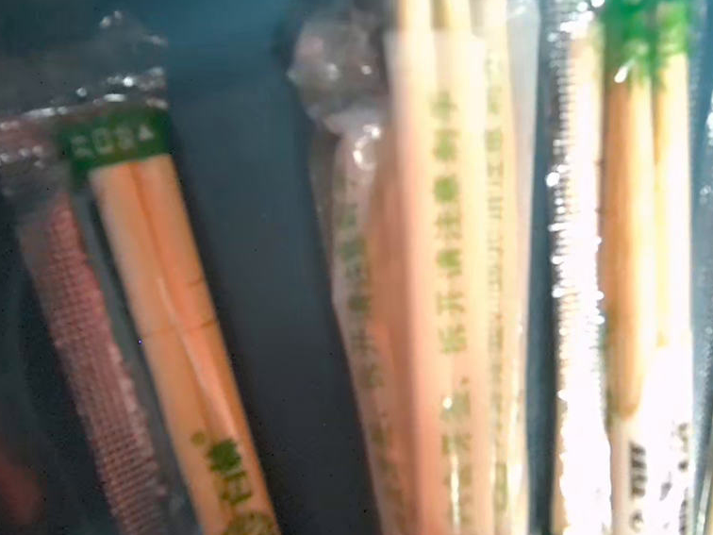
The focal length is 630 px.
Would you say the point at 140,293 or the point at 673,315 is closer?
the point at 673,315

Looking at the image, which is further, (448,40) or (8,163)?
(8,163)

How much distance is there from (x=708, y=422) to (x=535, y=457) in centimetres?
2.4

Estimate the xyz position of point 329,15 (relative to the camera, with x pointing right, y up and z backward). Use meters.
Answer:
(-0.003, 0.033, -0.090)

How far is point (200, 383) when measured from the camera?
10.0cm

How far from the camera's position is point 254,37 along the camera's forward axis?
0.095 m

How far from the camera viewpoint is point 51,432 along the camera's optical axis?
0.361 feet

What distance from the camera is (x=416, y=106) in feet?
0.273

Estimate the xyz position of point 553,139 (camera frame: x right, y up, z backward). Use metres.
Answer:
(0.029, 0.017, -0.088)

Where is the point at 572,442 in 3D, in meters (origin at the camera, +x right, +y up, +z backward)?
(0.029, -0.022, -0.082)

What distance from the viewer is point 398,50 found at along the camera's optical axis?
0.083 m

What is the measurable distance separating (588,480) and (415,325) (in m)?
0.031

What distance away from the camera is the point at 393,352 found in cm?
9.6

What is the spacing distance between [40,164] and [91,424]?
0.126 ft

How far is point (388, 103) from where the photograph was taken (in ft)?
0.293

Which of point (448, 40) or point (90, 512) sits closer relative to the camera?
point (448, 40)

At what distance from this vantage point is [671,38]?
0.266ft

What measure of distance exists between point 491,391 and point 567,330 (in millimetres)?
16

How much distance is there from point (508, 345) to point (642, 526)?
29mm

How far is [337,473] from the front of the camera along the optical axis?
104 millimetres

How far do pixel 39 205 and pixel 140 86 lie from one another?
2.2 centimetres
